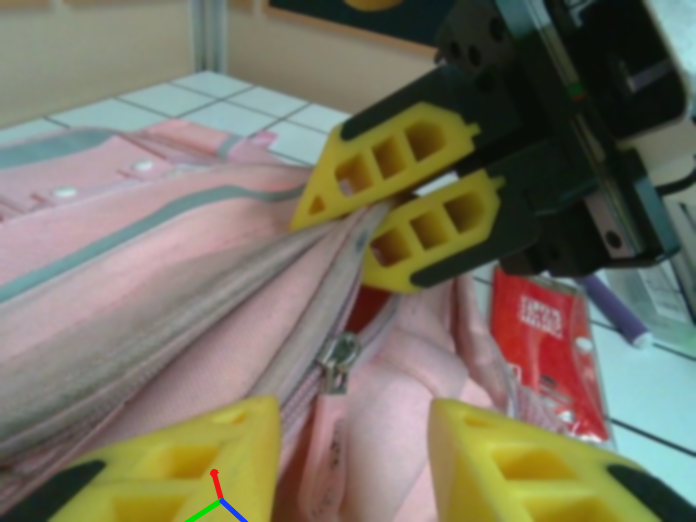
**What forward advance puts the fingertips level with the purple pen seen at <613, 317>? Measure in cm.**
Roughly 23.5 centimeters.

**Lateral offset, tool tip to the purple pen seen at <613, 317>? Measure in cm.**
22.3 centimeters right.

